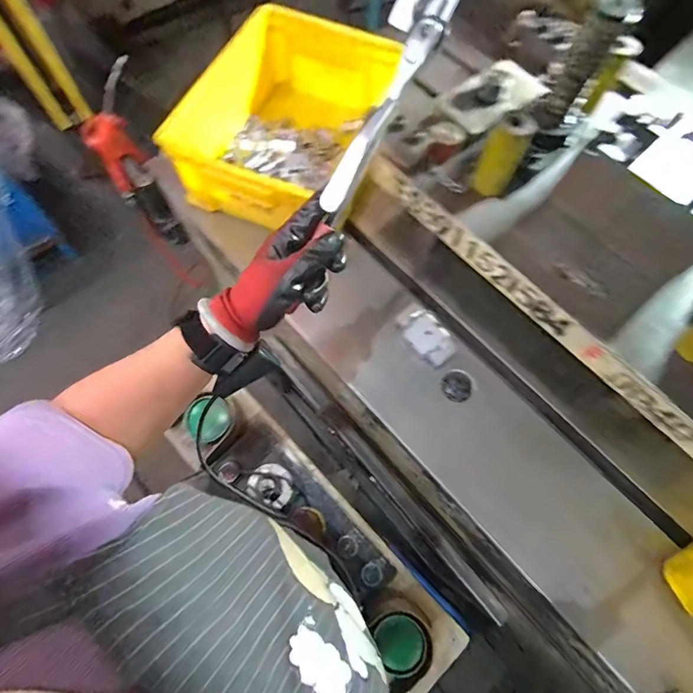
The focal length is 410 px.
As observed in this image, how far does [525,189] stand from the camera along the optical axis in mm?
535

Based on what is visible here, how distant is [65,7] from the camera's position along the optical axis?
1.877 m

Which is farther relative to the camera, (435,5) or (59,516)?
(435,5)

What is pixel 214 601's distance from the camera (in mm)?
249

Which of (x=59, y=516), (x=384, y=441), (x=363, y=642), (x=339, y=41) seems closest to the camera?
(x=59, y=516)

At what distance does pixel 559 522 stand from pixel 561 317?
9.72 inches

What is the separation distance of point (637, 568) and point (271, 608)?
0.462m

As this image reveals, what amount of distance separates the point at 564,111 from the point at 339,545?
0.649 meters

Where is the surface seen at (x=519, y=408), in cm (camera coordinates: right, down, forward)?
(23.4, 8.3, 56.0)

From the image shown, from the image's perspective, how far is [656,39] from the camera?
1.249 meters

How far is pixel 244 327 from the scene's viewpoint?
0.375 m

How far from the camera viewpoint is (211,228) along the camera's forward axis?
75.9 cm

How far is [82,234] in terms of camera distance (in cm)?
164.6

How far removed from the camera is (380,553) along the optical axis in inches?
23.94

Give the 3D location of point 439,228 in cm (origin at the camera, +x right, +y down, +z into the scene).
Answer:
(12.6, -16.1, 56.3)

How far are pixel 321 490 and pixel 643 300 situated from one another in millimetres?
494

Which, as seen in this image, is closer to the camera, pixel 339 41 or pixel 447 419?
pixel 447 419

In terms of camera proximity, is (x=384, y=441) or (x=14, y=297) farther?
(x=14, y=297)

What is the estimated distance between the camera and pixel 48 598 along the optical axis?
0.185 metres

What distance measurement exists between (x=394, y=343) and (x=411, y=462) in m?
0.177

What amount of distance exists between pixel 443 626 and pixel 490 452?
0.254 metres

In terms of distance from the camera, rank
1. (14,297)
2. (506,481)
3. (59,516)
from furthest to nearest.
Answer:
(14,297) > (506,481) > (59,516)

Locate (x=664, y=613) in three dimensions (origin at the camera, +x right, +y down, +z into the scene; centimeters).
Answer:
(36.6, 30.8, 47.7)
